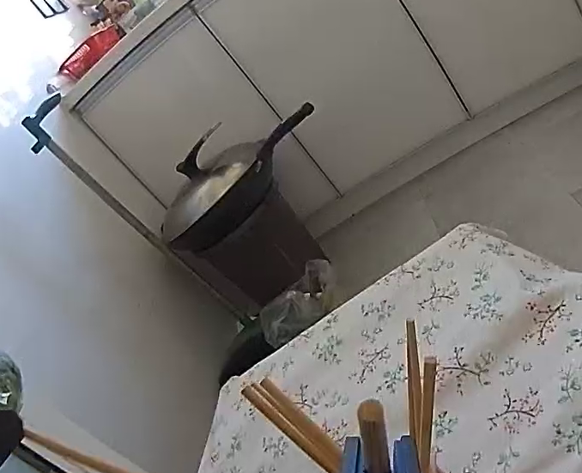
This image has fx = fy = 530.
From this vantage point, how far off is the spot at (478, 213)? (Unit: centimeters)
about 115 cm
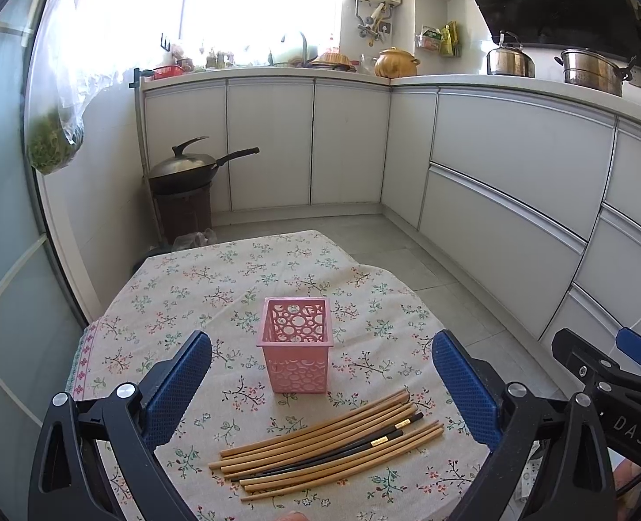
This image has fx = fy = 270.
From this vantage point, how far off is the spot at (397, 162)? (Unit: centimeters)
about 126 cm
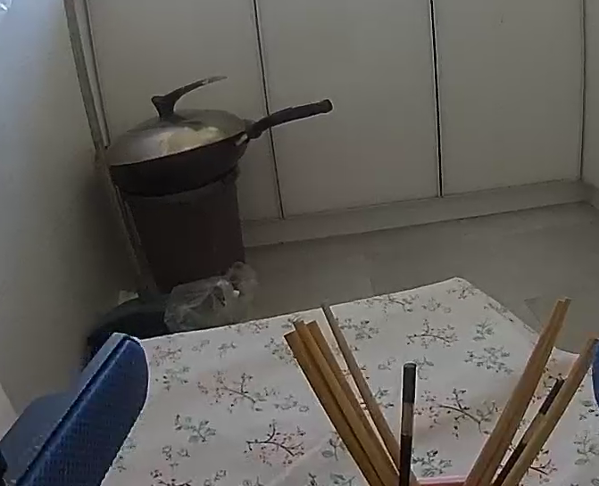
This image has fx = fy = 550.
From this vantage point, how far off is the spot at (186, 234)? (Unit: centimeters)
about 109 cm
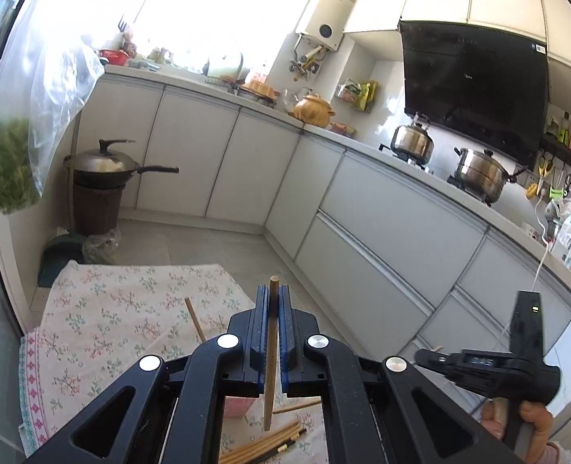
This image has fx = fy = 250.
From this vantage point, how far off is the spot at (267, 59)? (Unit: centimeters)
about 156 cm
